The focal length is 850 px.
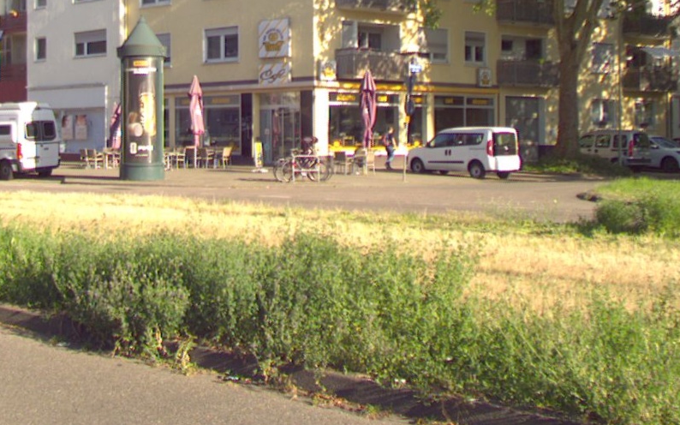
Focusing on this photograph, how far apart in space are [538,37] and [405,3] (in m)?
9.69

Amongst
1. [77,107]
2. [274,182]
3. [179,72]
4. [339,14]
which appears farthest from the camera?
[77,107]

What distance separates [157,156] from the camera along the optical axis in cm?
2777

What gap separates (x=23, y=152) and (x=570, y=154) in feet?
71.8

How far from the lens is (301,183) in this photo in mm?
27714

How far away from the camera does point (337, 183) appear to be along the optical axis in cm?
2758

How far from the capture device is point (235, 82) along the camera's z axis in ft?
120

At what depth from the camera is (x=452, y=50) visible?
39.6 meters

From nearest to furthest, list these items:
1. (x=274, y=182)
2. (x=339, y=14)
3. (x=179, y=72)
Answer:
1. (x=274, y=182)
2. (x=339, y=14)
3. (x=179, y=72)

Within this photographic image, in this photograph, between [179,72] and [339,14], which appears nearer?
[339,14]

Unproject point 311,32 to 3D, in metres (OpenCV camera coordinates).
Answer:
(-1.14, -7.05, 34.50)

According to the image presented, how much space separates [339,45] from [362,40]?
2522 mm

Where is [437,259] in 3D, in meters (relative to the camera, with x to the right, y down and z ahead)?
(0.96, 0.44, 9.21)

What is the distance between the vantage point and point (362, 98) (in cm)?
3942

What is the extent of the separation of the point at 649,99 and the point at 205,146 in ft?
83.5

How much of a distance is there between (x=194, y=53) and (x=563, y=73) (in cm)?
1554

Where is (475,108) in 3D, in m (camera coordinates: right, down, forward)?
(6.15, -4.72, 40.85)

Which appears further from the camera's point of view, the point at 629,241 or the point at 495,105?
the point at 495,105

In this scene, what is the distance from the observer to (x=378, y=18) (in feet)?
120

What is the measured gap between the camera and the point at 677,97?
51034 mm

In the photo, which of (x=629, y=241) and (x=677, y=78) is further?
(x=677, y=78)

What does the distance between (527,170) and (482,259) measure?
1120 inches

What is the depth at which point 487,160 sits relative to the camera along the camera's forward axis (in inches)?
1246
